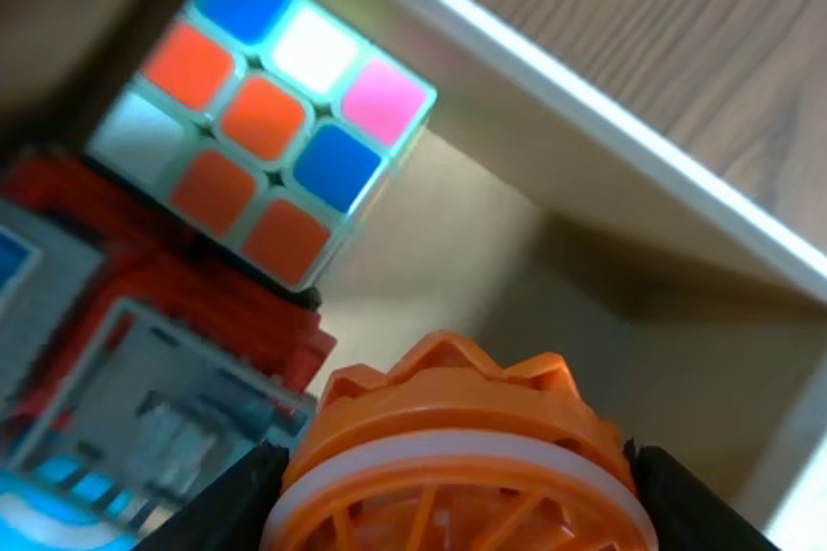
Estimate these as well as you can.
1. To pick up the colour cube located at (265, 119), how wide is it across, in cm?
5.4 cm
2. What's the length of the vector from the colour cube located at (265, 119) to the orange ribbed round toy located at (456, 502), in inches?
3.6 in
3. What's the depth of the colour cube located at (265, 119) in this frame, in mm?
131 mm
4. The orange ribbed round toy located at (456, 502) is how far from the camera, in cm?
7.1 cm
